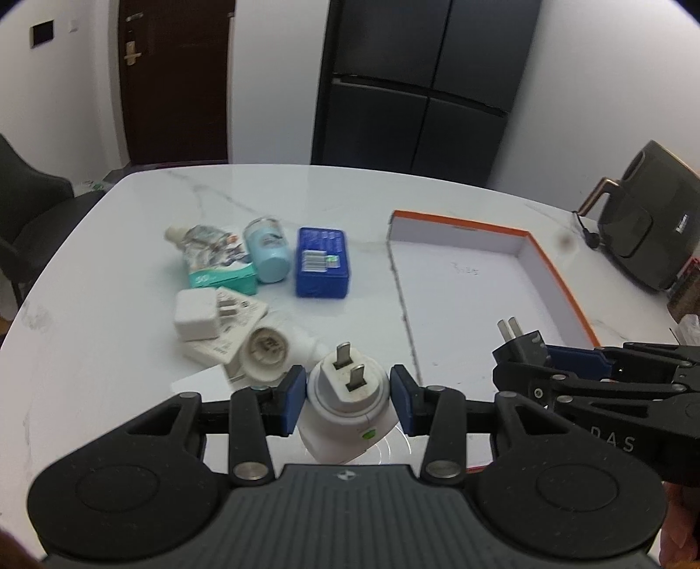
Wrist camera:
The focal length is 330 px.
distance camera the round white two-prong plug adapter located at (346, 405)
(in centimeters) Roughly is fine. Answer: Around 13 cm.
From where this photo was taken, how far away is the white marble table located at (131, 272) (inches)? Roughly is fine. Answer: Around 14 in.
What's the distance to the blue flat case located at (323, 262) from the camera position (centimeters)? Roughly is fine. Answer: Around 35 cm.
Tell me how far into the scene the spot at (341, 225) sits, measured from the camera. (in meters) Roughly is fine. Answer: Around 0.47 m.
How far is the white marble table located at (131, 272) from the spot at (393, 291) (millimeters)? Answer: Around 328 mm.
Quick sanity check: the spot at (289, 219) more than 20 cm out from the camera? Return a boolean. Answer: True
